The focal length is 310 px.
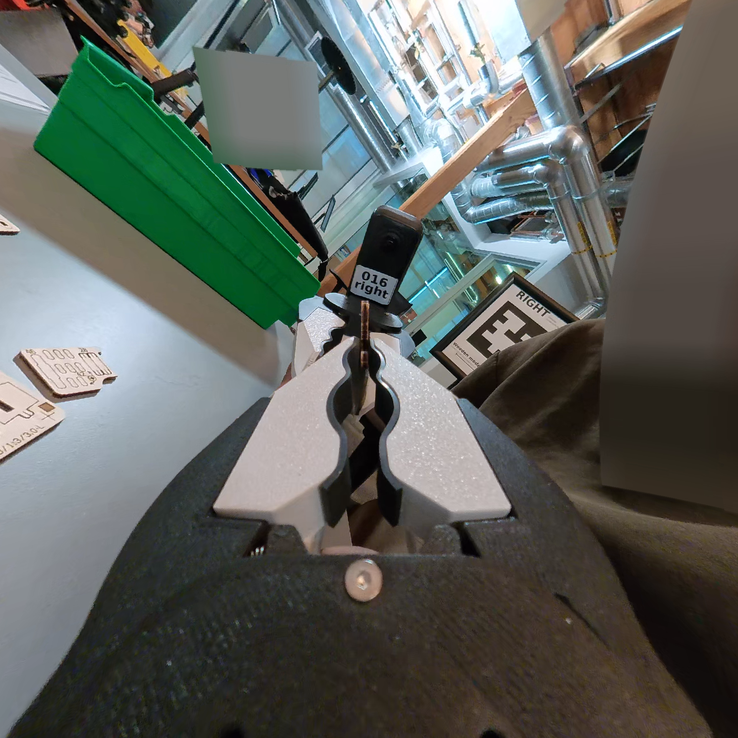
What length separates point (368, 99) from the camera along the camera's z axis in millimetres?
4932

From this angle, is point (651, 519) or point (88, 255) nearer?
point (651, 519)

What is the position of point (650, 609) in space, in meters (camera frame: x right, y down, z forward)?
(0.150, 0.128, 0.165)

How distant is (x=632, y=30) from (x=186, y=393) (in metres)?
3.113

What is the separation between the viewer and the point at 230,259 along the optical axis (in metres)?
0.366

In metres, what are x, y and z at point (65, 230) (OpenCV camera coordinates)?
(-0.228, -0.104, 0.233)

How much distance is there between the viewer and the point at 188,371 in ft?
0.772

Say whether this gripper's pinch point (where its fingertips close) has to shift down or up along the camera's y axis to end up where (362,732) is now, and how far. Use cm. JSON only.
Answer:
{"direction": "down", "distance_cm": 5.8}

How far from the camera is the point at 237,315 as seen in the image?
1.281ft

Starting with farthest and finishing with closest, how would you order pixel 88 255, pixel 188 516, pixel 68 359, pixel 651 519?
pixel 88 255 > pixel 651 519 > pixel 68 359 > pixel 188 516

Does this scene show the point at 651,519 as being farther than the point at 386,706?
Yes

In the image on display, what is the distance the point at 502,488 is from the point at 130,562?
0.244 feet

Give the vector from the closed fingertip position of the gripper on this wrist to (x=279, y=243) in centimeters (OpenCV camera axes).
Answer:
(-10.6, -13.4, 21.4)

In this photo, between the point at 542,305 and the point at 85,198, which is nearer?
the point at 85,198

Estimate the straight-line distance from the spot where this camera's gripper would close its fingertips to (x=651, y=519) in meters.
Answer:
0.206

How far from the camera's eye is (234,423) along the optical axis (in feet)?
0.280

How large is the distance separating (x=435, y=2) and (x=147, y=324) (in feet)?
14.114

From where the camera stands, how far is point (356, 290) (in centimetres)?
29.2

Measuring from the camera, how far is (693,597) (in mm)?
155

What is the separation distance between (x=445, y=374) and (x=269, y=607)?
10.342 ft

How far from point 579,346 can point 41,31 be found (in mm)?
3419

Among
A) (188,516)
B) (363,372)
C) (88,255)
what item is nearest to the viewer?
(188,516)

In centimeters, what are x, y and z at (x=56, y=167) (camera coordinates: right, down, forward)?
(-28.9, -18.6, 28.6)

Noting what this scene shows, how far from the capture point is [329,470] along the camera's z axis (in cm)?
7.3

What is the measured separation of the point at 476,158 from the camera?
260.1 centimetres

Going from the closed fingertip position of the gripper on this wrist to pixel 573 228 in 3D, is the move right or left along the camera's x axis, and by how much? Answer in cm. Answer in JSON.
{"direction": "right", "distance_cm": 167.1}

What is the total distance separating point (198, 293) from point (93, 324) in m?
0.164
